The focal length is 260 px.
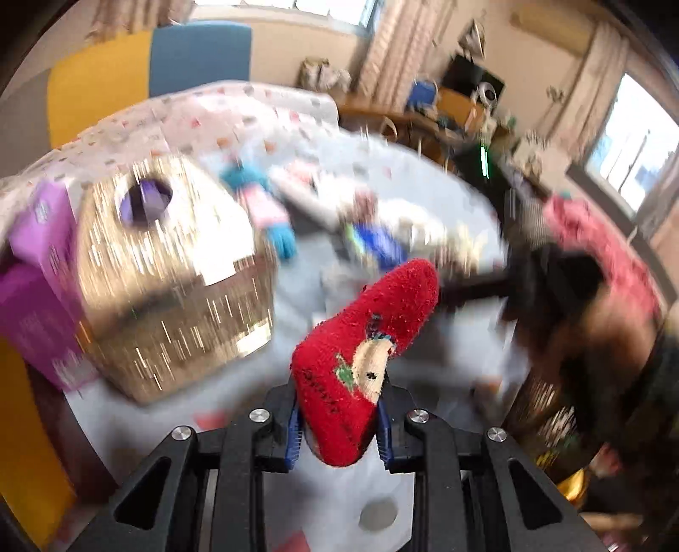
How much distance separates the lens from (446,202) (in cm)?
45.5

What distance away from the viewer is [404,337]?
0.098m

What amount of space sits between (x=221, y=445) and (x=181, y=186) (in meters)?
0.163

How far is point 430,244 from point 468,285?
18.3cm

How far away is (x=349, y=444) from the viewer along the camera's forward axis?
0.246ft

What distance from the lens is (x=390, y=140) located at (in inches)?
40.13

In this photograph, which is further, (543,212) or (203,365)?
(203,365)

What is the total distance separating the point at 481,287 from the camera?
0.418 ft

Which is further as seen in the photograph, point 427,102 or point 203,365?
point 427,102

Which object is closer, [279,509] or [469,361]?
[279,509]

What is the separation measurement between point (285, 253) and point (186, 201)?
0.126 meters

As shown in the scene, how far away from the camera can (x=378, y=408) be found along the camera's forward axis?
8.4cm

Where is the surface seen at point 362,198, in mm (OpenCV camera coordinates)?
(29, -114, 288)

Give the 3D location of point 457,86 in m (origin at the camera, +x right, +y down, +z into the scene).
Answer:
(0.988, -1.730, 1.453)

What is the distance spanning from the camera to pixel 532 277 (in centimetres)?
11.0

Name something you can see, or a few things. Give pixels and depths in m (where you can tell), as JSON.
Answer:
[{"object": "red fuzzy sock", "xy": [369, 353], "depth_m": 0.091}, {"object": "purple carton", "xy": [30, 288]}, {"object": "wicker basket", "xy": [548, 408]}]

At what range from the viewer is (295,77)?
3.204ft

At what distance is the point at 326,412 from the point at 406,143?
1.867 metres
